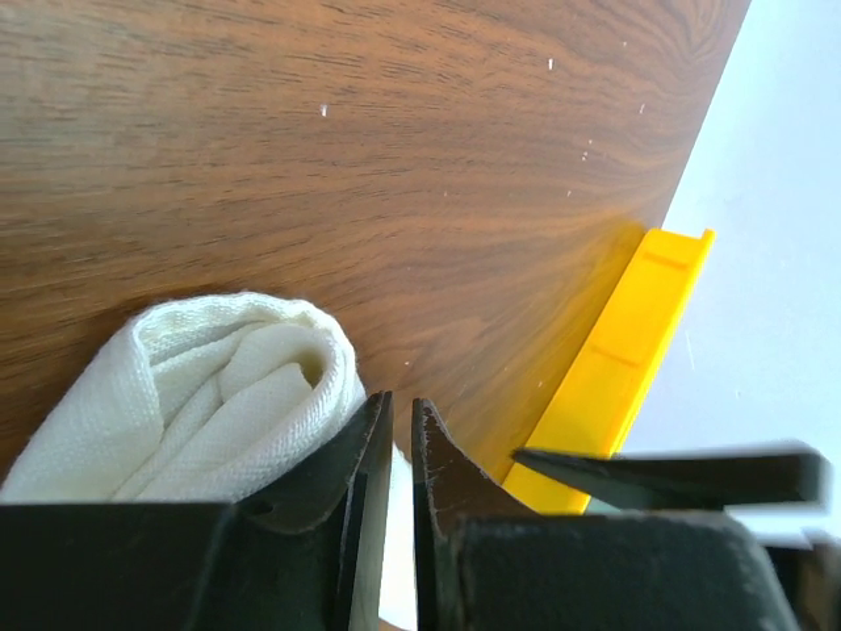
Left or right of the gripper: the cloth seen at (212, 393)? Left.
